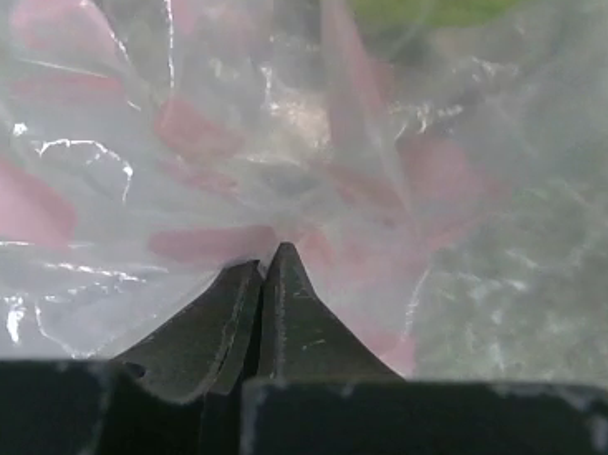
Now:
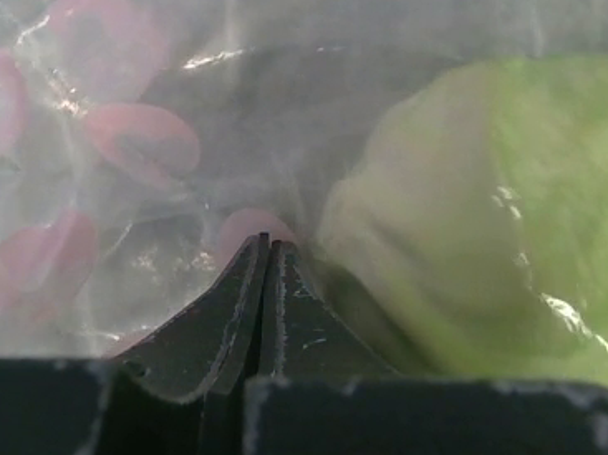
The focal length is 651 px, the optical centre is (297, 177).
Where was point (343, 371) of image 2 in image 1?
on the gripper
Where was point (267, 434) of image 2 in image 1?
on the gripper
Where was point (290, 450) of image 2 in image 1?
on the gripper
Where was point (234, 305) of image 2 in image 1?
on the gripper
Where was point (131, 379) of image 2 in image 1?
on the gripper
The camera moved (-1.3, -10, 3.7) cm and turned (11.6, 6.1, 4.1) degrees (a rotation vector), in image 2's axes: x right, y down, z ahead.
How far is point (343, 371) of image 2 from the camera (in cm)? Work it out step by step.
Same point in image 1: it moves with the camera, so can't triangulate
Depth by eye ≈ 7.7 cm
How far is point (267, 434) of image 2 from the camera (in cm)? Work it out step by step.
Same point in image 1: it moves with the camera, so can't triangulate
Depth by eye ≈ 3.2 cm
